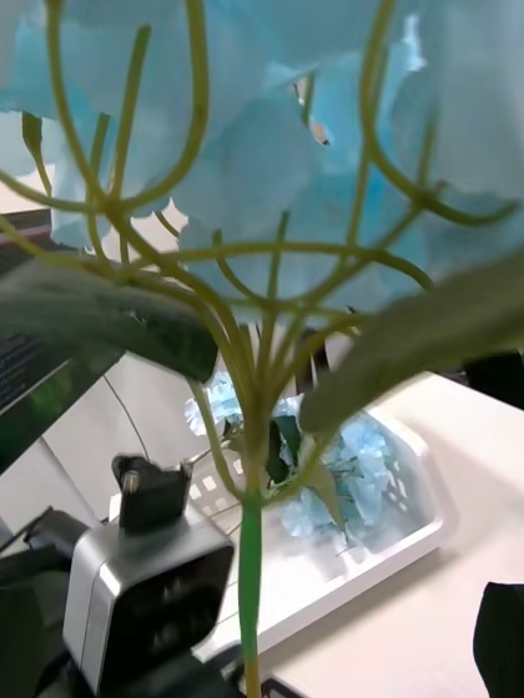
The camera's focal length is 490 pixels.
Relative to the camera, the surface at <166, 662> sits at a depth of 5.6 inches.
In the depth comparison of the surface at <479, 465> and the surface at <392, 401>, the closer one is the surface at <479, 465>.
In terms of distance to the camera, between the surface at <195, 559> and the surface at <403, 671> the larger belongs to the surface at <403, 671>.
